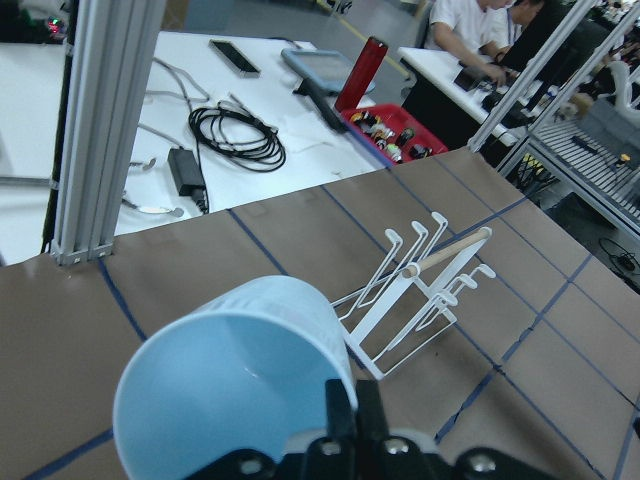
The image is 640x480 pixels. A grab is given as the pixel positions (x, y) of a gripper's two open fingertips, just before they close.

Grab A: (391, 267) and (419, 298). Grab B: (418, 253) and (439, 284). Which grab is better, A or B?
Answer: B

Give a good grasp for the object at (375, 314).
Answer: [[426, 248], [453, 278]]

